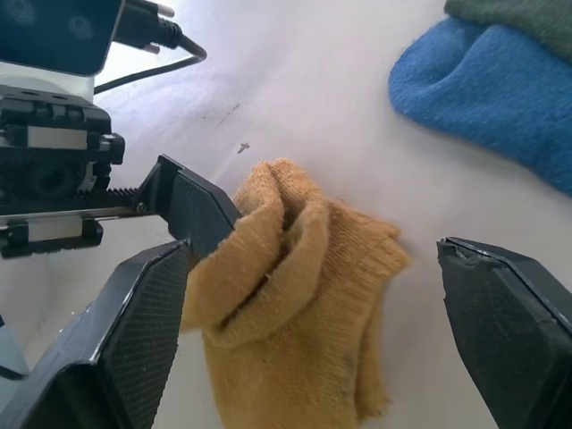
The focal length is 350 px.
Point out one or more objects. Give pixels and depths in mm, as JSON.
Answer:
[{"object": "sock", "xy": [295, 294], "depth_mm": 120}]

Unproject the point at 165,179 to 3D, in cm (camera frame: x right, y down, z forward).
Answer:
(-5.2, -1.6, 15.6)

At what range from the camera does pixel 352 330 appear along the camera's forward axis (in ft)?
0.402

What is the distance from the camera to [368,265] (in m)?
0.130

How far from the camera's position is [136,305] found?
0.065 metres

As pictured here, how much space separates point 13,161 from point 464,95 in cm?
17.5

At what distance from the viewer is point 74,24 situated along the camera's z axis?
0.382 feet

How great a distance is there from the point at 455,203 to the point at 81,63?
155mm

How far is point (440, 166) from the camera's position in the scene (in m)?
0.150

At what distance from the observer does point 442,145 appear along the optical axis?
0.504 ft

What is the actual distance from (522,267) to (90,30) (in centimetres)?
14.7

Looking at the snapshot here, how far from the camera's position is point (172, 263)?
8.7cm

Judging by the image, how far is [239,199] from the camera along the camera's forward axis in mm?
143

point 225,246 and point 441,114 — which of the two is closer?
point 225,246

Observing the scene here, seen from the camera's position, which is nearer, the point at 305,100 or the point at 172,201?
the point at 172,201

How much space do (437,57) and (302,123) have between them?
0.243ft

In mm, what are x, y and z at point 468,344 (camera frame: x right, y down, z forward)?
(44, 30, 81)

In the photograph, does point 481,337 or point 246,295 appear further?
point 246,295
